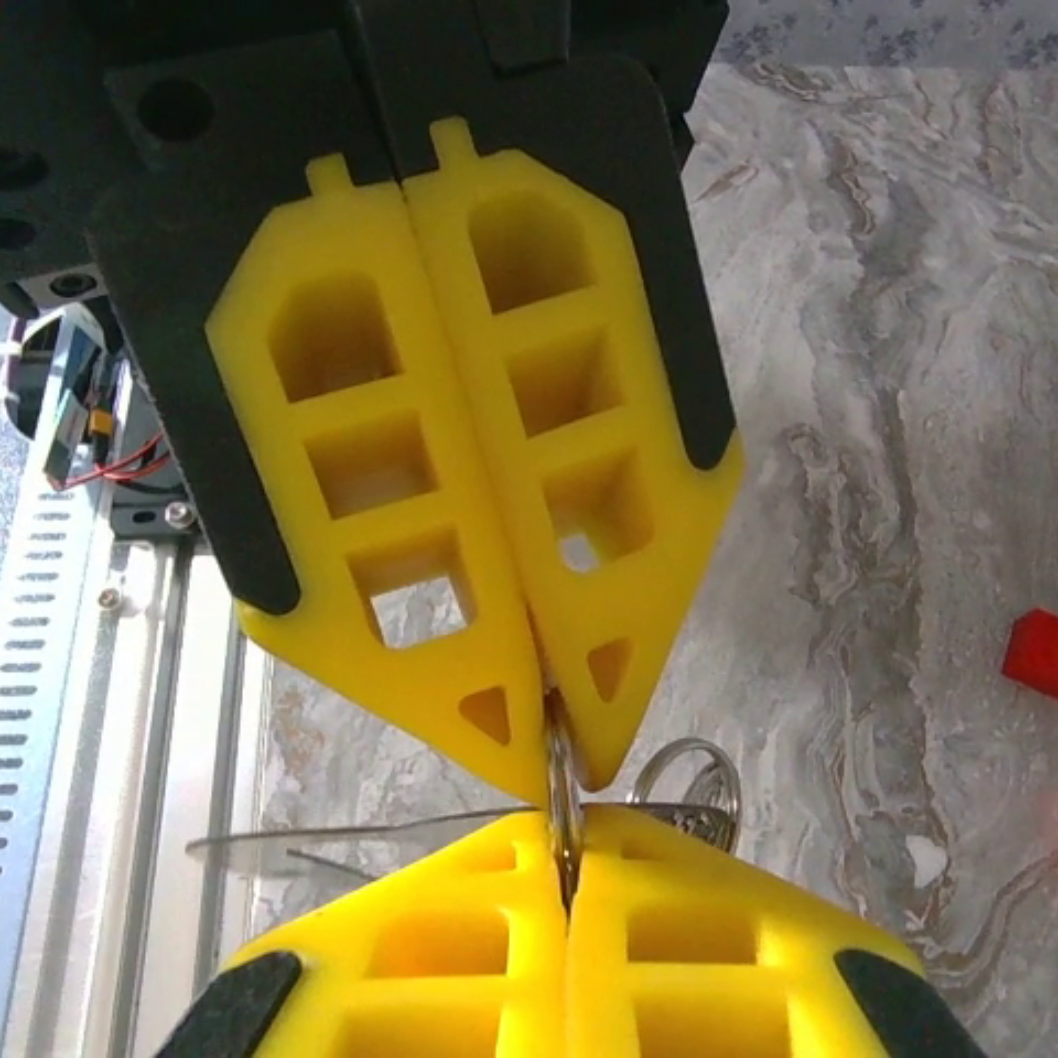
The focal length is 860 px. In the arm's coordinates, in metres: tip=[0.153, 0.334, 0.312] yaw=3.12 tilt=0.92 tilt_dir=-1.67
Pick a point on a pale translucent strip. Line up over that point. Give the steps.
Pale translucent strip: pixel (342, 838)
Spot straight below the gripper: (499, 941)
Offset right in the picture ≈ -0.067 m
Offset up in the picture ≈ 0.041 m
Picture right, in the arm's axes = (cos(yaw), sin(yaw)) = (cos(3.12), sin(3.12)) = (-1.000, 0.022)
Picture up, in the arm's axes = (-sin(yaw), cos(yaw)) = (-0.022, -1.000)
Move = offset right × picture right + offset up × picture up = -0.067 × (-1.000, 0.022) + 0.041 × (-0.022, -1.000) = (0.066, -0.042) m
Target = tip + move = (0.153, 0.334) + (0.066, -0.042) = (0.219, 0.292) m
Distance to move = √(0.066² + (-0.042)²) = 0.078 m
Lined up before the move (within 0.02 m)? 0.078 ≥ 0.02, so no
